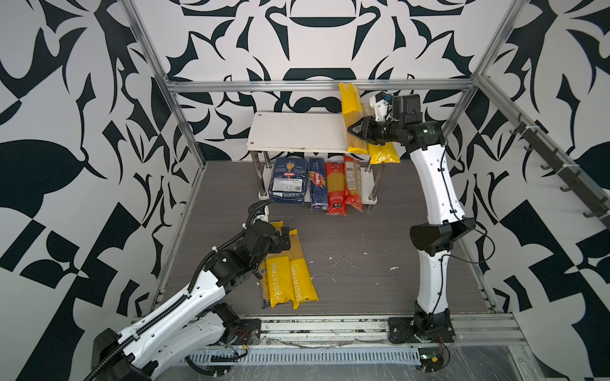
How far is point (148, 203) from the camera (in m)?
0.869
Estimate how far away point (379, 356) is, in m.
0.712
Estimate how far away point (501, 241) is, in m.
0.756
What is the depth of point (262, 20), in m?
0.790
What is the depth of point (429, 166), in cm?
54.6
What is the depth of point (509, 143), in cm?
79.7
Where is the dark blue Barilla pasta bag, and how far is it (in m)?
(288, 175), 0.997 m
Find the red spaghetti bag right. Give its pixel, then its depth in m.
(335, 187), 1.016 m
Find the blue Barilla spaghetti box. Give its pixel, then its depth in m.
(317, 169), 1.066 m
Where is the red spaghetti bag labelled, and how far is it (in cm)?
(352, 170), 105.2 cm
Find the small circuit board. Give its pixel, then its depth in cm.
(431, 358), 71.0 cm
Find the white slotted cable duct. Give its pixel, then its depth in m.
(244, 356), 0.709 m
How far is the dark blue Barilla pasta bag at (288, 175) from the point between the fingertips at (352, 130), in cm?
33.7
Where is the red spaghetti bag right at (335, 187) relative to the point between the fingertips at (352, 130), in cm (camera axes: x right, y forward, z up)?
-2.4, 23.0, -18.6
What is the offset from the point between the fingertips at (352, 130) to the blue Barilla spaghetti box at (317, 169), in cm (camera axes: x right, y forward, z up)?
-10.0, 27.9, -10.6
